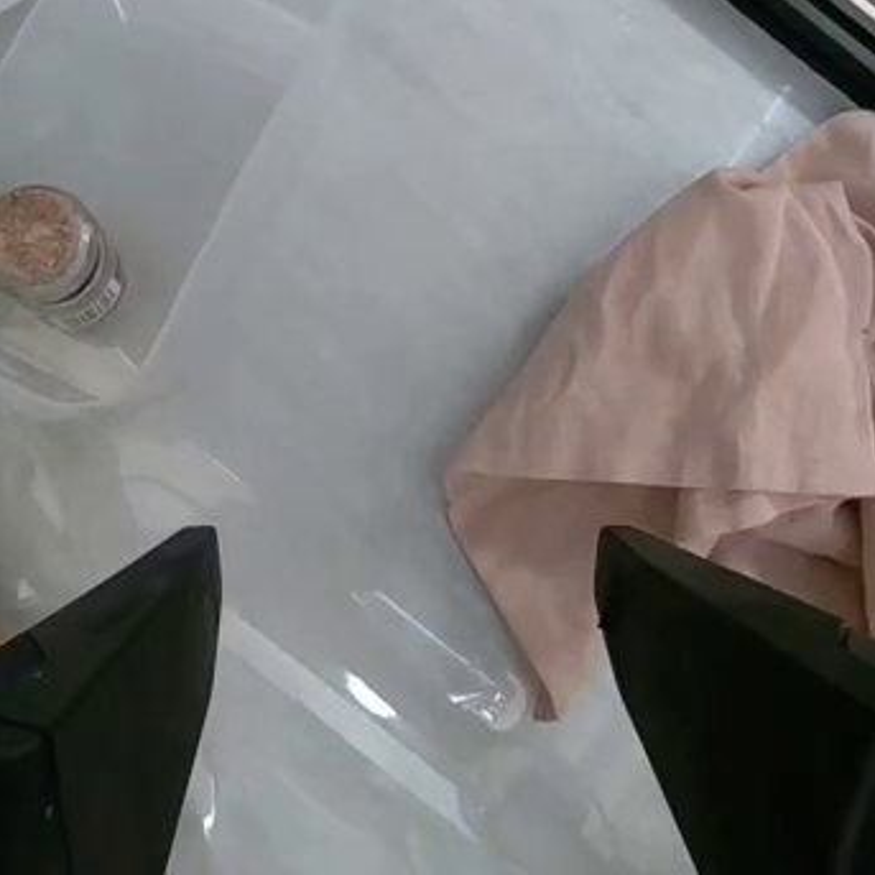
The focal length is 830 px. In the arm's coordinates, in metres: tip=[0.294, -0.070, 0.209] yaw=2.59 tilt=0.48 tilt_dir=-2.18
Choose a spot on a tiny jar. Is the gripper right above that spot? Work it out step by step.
Tiny jar: pixel (49, 261)
Spot straight below the gripper: (353, 529)
Offset right in the picture ≈ -0.100 m
Offset up in the picture ≈ 0.086 m
Picture right, in the arm's axes = (cos(yaw), sin(yaw)) = (cos(2.59), sin(2.59)) = (-0.852, 0.524)
Picture up, in the arm's axes = (-sin(yaw), cos(yaw)) = (-0.524, -0.852)
Move = offset right * picture right + offset up * picture up = -0.100 * (-0.852, 0.524) + 0.086 * (-0.524, -0.852) = (0.040, -0.126) m
Goal = tip + move = (0.294, -0.070) + (0.040, -0.126) = (0.334, -0.196) m
Distance to move = sqrt(0.040^2 + (-0.126)^2) = 0.132 m
Lined up (within 0.02 m)? 0.132 >= 0.02, so no
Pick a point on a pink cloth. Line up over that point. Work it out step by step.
Pink cloth: pixel (728, 414)
Spot straight below the gripper: (353, 529)
Offset right in the picture ≈ 0.123 m
Offset up in the picture ≈ 0.039 m
Picture right, in the arm's axes = (cos(yaw), sin(yaw)) = (cos(2.59), sin(2.59)) = (-0.852, 0.524)
Picture up, in the arm's axes = (-sin(yaw), cos(yaw)) = (-0.524, -0.852)
Move = offset right * picture right + offset up * picture up = 0.123 * (-0.852, 0.524) + 0.039 * (-0.524, -0.852) = (-0.125, 0.031) m
Goal = tip + move = (0.294, -0.070) + (-0.125, 0.031) = (0.169, -0.039) m
Distance to move = sqrt((-0.125)^2 + 0.031^2) = 0.129 m
Lined up already (within 0.02 m)? 0.129 >= 0.02, so no
